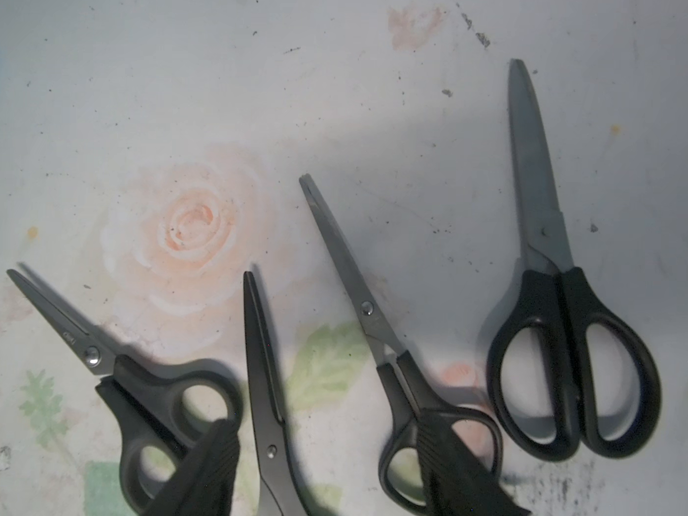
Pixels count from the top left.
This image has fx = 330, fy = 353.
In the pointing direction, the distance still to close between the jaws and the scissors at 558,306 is six centimetres.
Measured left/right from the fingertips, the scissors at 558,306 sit eleven centimetres right.
